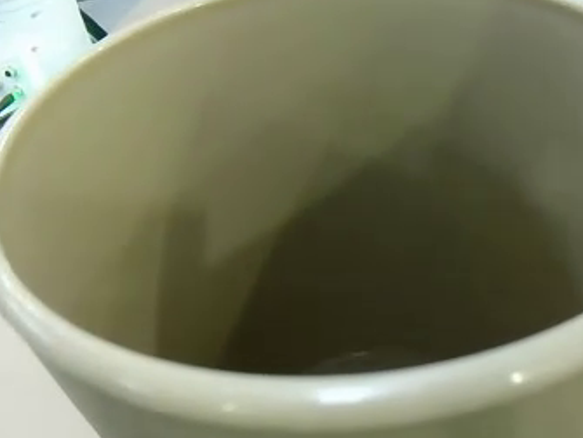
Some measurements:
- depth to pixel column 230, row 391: 0.048 m
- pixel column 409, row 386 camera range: 0.046 m
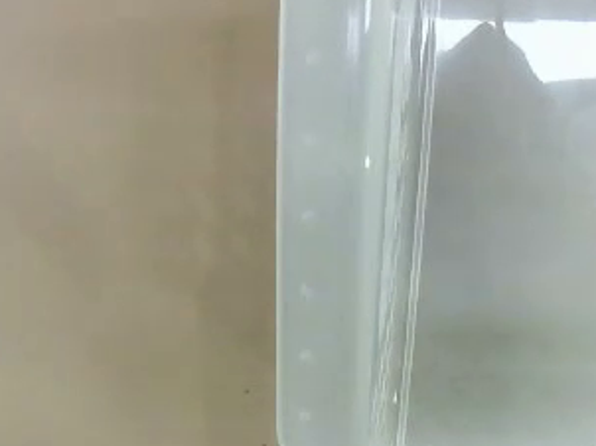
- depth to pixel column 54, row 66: 0.166 m
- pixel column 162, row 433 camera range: 0.194 m
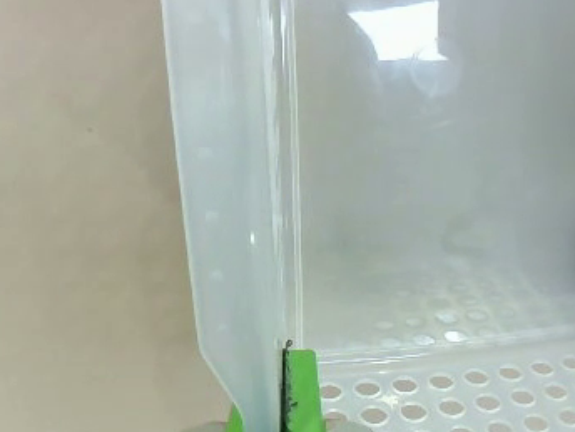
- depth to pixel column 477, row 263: 0.195 m
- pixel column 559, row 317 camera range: 0.208 m
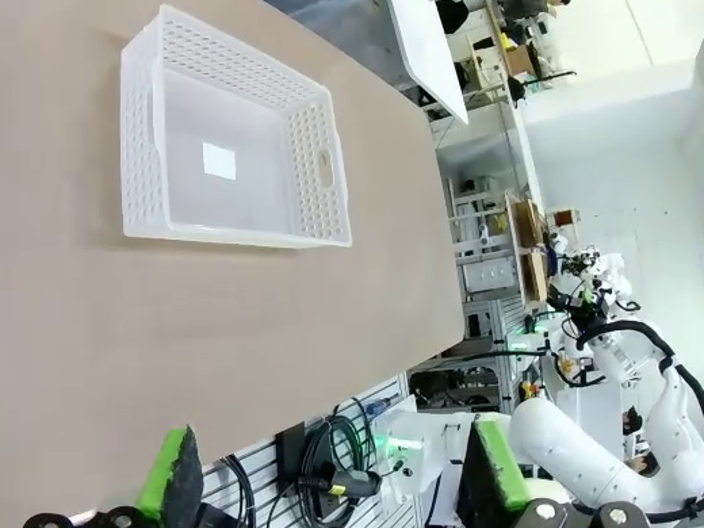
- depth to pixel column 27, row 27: 0.323 m
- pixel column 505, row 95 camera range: 3.655 m
